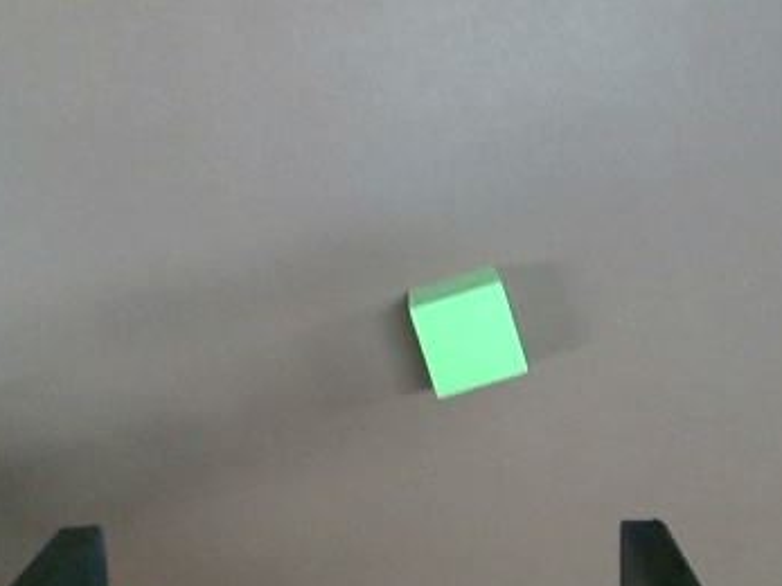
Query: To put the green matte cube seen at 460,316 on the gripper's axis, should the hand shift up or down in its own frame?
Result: down
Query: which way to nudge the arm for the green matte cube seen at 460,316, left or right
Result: right
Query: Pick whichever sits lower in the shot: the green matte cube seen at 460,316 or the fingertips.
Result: the fingertips
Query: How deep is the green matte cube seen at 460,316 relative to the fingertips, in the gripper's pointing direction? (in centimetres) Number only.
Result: 38.0
